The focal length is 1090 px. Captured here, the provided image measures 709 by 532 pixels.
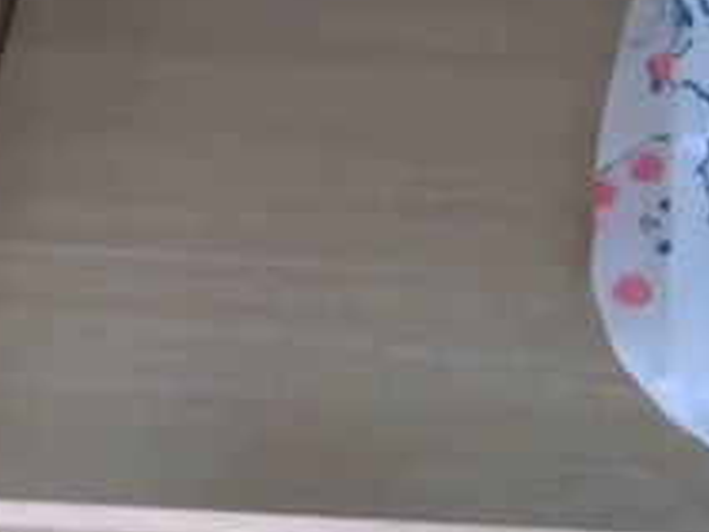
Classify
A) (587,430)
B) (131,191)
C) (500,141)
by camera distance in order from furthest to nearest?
(500,141) > (131,191) > (587,430)

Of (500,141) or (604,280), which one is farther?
(500,141)

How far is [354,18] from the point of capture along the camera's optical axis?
63.5 cm

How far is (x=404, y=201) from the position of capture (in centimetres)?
55.9

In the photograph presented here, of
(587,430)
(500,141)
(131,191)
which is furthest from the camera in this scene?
(500,141)

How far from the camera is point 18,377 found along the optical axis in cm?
48.1

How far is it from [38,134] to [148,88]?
6.5 cm

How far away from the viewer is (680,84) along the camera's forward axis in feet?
1.674

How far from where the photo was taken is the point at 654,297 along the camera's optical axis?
489 millimetres

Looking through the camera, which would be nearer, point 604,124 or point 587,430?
point 587,430

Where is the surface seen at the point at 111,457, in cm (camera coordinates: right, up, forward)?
(-10.5, -8.3, 46.3)

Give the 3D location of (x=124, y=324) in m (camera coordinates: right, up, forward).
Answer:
(-0.108, -0.028, 0.502)

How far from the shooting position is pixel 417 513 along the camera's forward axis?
46.0cm

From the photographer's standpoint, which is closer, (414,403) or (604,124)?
(414,403)

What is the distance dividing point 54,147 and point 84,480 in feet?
0.618

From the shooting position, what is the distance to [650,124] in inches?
21.31

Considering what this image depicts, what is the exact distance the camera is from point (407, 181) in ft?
1.859

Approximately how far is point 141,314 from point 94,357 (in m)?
0.031

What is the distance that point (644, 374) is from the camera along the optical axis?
0.472 meters

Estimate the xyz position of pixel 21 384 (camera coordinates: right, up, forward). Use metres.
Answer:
(-0.149, -0.053, 0.478)

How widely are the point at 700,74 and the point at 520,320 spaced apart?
135mm

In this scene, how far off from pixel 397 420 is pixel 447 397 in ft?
0.085

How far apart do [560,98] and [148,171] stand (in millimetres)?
226
